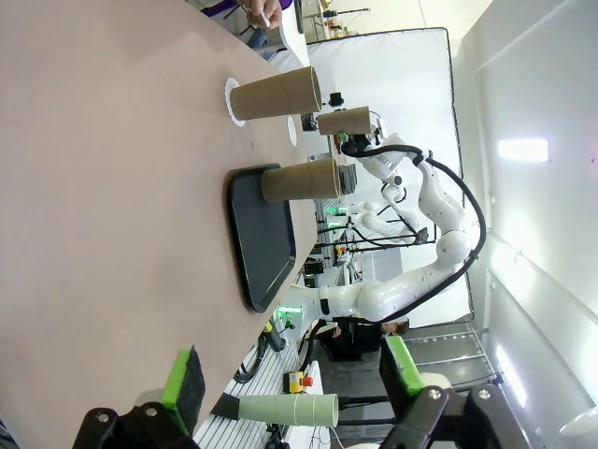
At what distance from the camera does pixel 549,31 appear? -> 5.4 feet
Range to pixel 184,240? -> 1.3 feet
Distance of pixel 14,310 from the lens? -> 0.6 feet
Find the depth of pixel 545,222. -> 7.6 feet
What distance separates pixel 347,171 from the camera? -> 8.9 feet
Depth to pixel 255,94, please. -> 1.9 feet
